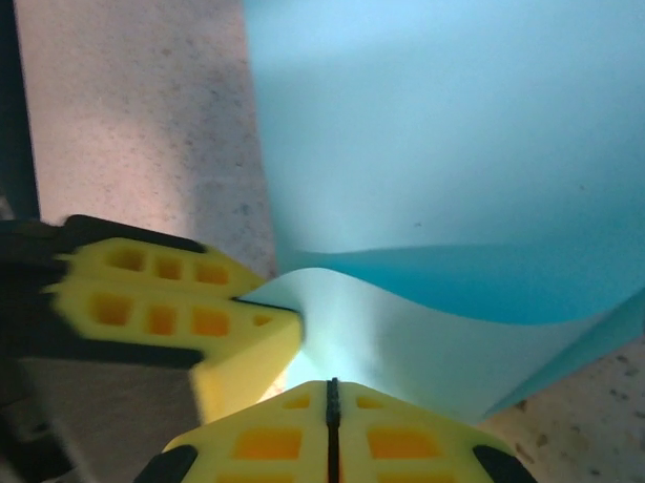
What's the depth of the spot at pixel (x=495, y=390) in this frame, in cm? About 8 centimetres
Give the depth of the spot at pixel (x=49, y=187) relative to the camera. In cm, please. About 48 centimetres
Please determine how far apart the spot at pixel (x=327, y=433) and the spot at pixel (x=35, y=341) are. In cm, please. About 6 centimetres
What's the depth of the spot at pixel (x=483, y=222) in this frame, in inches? About 3 inches
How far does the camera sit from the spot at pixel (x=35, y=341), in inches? About 3 inches
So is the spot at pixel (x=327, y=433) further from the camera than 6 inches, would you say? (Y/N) N
